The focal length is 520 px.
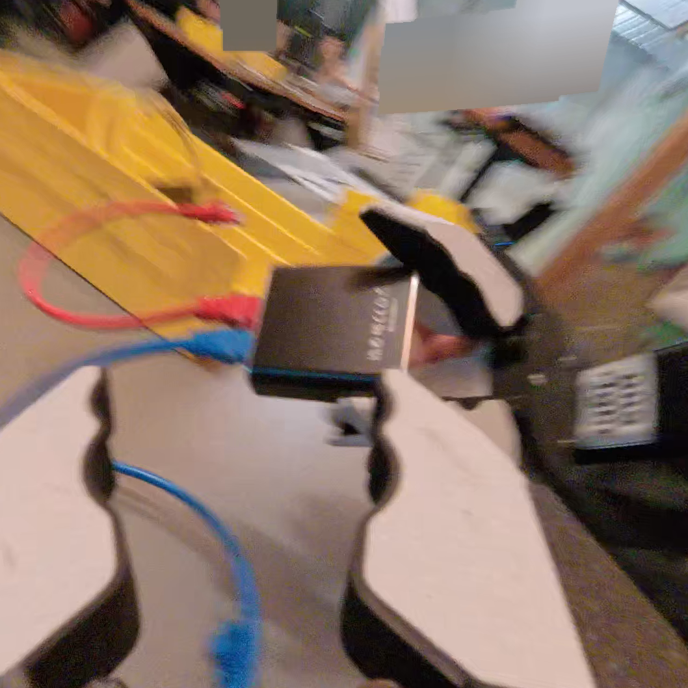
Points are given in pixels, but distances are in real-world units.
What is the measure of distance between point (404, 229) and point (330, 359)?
52 mm

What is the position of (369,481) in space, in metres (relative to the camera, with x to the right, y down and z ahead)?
(0.004, 0.029, 0.109)

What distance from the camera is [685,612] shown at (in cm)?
33.9

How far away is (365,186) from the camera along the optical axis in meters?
1.835

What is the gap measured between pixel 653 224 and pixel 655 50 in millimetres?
1639

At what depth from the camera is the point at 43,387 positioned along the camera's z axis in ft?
0.960

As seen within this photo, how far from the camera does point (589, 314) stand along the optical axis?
17.462 feet

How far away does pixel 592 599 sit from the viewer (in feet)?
0.240

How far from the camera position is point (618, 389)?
0.259m

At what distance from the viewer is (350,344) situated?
0.187 meters

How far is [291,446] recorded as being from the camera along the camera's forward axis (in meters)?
0.398

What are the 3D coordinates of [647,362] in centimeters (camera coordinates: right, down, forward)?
(12.4, 1.2, 25.3)

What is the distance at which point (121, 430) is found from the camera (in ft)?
0.990

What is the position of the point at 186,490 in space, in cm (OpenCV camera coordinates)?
(-9.6, 9.0, 29.5)
